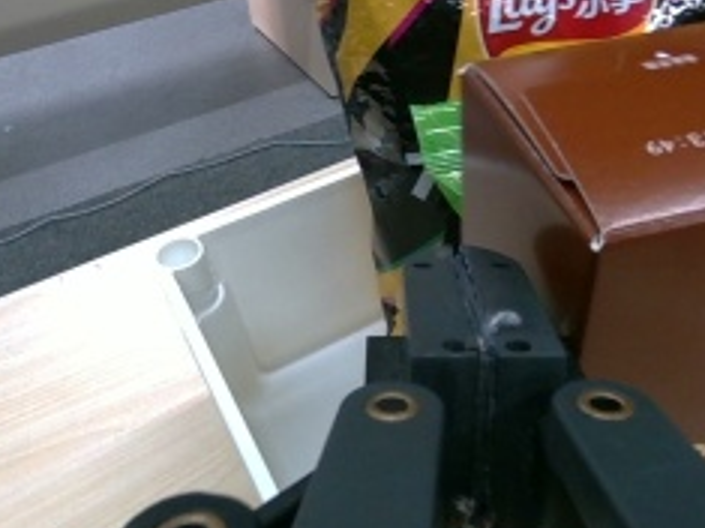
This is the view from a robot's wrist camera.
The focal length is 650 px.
Measure the point at x=520, y=196 to the point at x=190, y=232, straight line. Give it in millimetres. A rough figure will do.
Answer: Around 188 millimeters.
Work out which of the point at x=190, y=232 and the point at x=700, y=91 is closer to the camera.
Answer: The point at x=700, y=91.
From the camera's point of view, is the point at x=82, y=157 or the point at x=520, y=196 farther away?
Answer: The point at x=82, y=157.
Compute the depth of the point at x=703, y=118 in camera coordinates. Give it in millimetres. A rough figure will do.
Answer: Around 74 millimeters.
Judge whether the point at x=130, y=160 lies more than 3000 millimeters away from the camera.
Answer: No.
